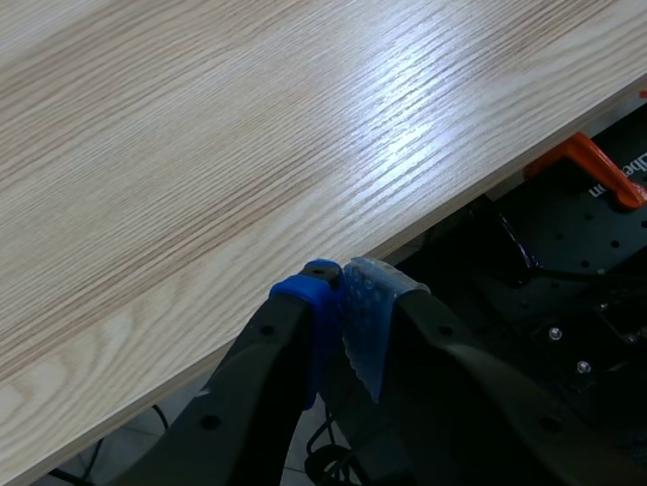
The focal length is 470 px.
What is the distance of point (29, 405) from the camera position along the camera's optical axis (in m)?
0.178

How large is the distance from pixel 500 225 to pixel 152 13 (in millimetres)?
289

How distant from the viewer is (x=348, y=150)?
20.1cm

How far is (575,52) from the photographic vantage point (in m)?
0.203

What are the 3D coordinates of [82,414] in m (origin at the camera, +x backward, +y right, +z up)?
(-0.174, -0.093, -0.066)

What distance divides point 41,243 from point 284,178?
4.45 inches

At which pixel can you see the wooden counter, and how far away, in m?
(159,143), 0.216 m

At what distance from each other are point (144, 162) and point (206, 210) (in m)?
0.042

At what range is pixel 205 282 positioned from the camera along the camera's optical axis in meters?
0.188

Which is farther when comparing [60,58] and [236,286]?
[60,58]

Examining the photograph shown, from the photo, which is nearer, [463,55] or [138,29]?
[463,55]

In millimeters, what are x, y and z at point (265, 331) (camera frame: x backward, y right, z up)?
(-92, -11, -17)

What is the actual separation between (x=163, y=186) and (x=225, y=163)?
3.0cm

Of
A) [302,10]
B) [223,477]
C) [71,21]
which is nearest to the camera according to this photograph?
[223,477]

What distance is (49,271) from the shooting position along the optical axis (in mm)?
199

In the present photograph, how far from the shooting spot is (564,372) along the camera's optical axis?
0.351 meters

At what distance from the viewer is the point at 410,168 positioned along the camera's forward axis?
195 mm

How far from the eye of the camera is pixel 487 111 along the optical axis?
0.199m
